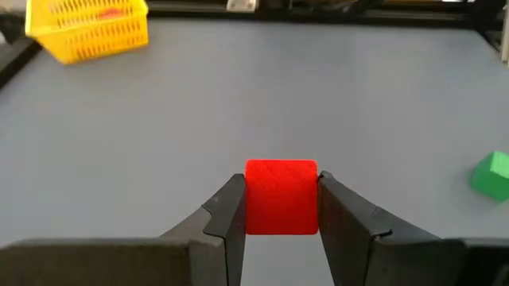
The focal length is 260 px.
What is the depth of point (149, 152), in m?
0.279
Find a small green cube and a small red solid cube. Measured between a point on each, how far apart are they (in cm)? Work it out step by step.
Small green cube: pixel (492, 175), depth ≈ 23.5 cm
Small red solid cube: pixel (280, 197), depth ≈ 9.5 cm
Difference in the image plane ≈ 20.9 cm
Depth difference = 23.5 - 9.5 = 14.0 cm
Straight-line distance = √(difference in the image plane² + depth difference²) = √(20.9² + 14.0²) = 25.2 cm
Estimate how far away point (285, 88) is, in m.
0.345
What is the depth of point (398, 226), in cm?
6.3
